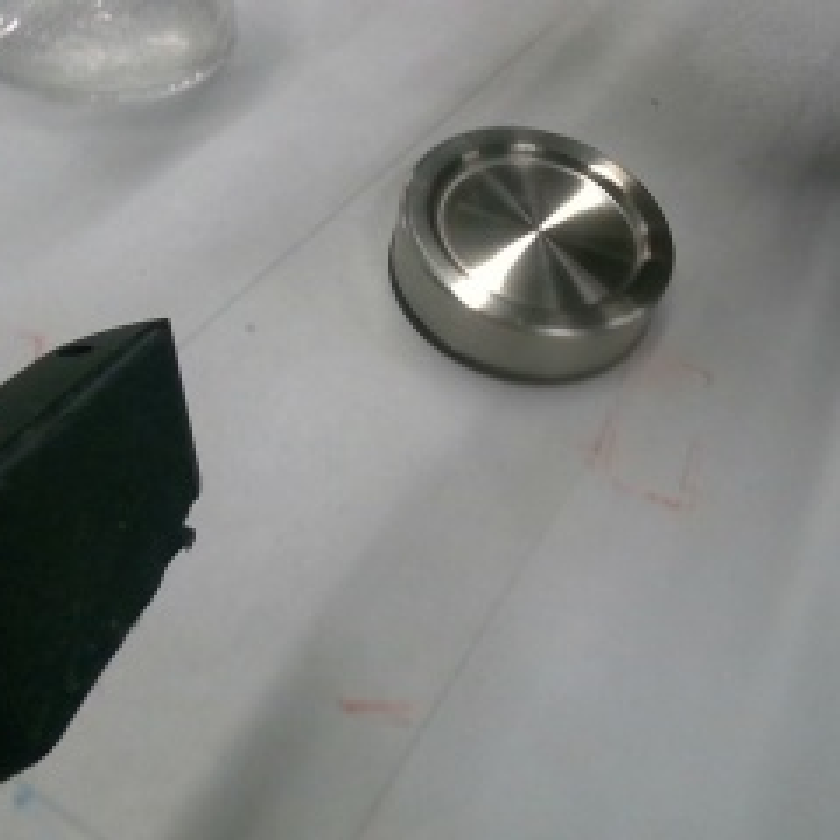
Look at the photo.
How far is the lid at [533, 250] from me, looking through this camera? 18.9 centimetres
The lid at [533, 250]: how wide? 6.8 centimetres
